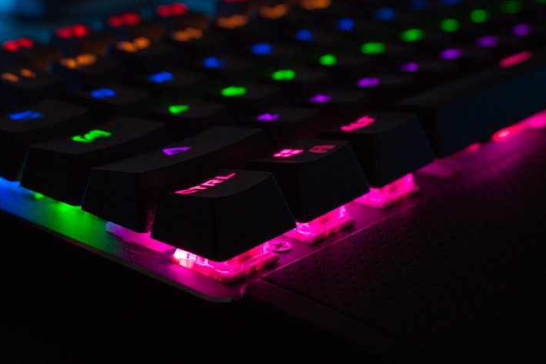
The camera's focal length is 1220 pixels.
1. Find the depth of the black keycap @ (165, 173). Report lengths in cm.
Approx. 20.5 cm.
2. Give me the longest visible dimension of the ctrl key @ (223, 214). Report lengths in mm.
Approx. 22 mm.
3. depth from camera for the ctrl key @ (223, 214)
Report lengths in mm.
Approx. 189 mm.
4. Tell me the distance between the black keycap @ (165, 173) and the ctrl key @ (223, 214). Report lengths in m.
Approx. 0.020 m.
